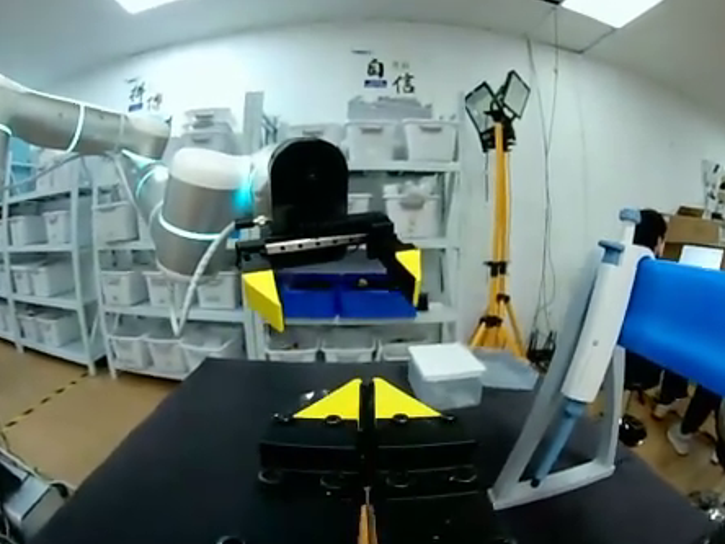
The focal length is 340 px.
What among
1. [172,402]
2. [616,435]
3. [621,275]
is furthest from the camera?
[172,402]

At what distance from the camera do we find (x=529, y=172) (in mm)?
2300

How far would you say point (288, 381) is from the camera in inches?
24.46

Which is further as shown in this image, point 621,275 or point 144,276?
point 144,276

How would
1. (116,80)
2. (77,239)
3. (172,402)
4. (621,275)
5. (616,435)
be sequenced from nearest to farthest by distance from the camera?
(621,275) < (616,435) < (172,402) < (77,239) < (116,80)

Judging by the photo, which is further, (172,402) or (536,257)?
(536,257)

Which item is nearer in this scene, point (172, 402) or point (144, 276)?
point (172, 402)

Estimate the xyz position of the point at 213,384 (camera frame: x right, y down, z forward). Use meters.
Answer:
(-0.279, 0.212, 0.579)

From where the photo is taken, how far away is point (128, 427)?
144.6cm

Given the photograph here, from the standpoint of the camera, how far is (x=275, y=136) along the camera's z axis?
218.8cm

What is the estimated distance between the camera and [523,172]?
7.547 ft

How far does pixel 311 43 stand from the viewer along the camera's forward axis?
2.164 meters

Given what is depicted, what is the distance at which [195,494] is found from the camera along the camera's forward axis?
29.7 cm

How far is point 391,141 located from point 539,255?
1444 millimetres

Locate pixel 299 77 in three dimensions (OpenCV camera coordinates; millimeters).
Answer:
(-467, -1412, 2205)

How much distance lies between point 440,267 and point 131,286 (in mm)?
2103

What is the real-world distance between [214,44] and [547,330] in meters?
3.528

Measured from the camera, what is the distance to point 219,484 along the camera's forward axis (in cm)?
32.2

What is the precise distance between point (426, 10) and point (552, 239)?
6.523 feet

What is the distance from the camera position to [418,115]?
224.9 centimetres

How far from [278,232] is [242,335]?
2032 mm

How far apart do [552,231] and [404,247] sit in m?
2.555

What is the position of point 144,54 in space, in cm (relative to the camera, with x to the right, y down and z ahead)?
(-192.7, -186.5, 211.4)
